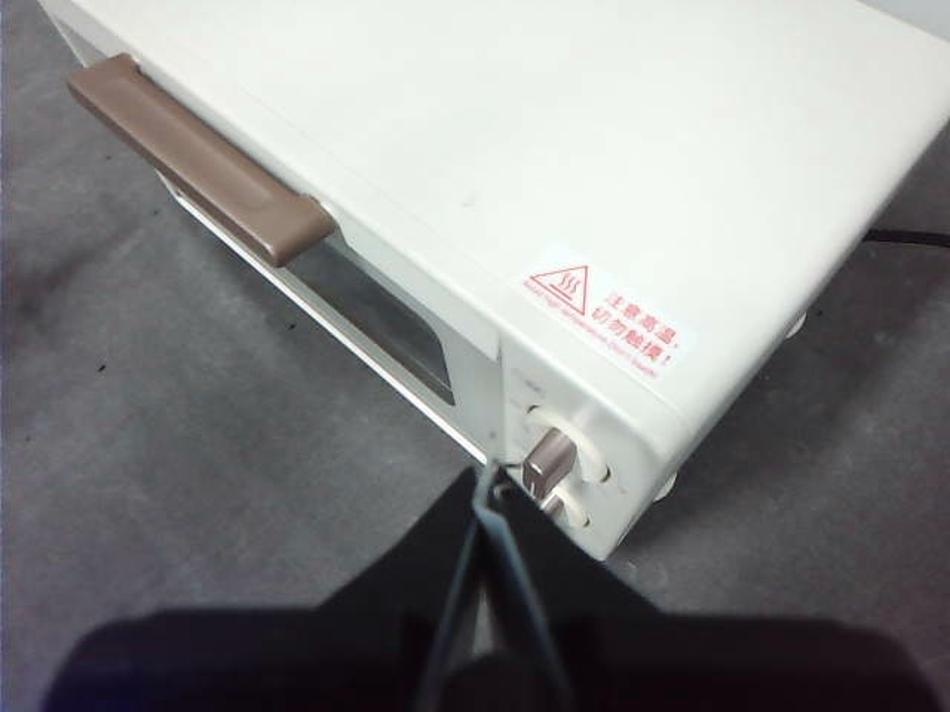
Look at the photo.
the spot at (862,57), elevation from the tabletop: 0.192 meters
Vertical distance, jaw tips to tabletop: 0.246 meters
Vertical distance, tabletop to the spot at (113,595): 0.000 meters
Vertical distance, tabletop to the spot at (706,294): 0.196 meters
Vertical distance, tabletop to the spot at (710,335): 0.196 meters
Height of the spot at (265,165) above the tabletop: 0.190 meters
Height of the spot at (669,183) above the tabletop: 0.195 meters
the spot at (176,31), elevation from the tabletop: 0.202 meters
